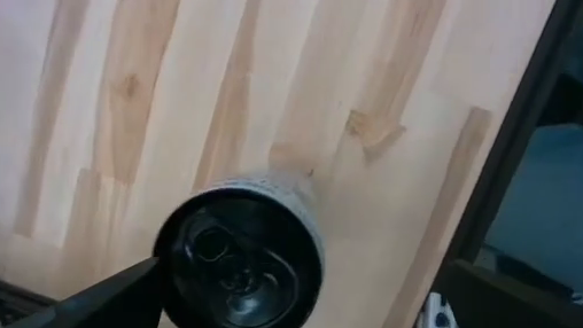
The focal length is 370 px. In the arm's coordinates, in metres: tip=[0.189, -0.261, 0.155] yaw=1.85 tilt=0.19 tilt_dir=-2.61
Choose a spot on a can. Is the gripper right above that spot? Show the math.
Can: at (241, 270)
Going straight down, the gripper lands at: (306, 266)
Error right in the picture ≈ -0.020 m
Error up in the picture ≈ -0.001 m
Picture right, in the arm's axes = (cos(yaw), sin(yaw)) = (cos(1.85), sin(1.85)) = (-0.276, 0.961)
Picture up, in the arm's axes = (-sin(yaw), cos(yaw)) = (-0.961, -0.276)
Move = error right · picture right + error up · picture up = -0.020 · (-0.276, 0.961) + (-0.001) · (-0.961, -0.276) = (0.006, -0.019) m
Goal = tip + move = (0.189, -0.261) + (0.006, -0.019) = (0.195, -0.280) m
Distance to move = √(0.006² + (-0.019)²) = 0.01992 m
Lined up (within 0.02 m)? 0.01992 < 0.02, so yes
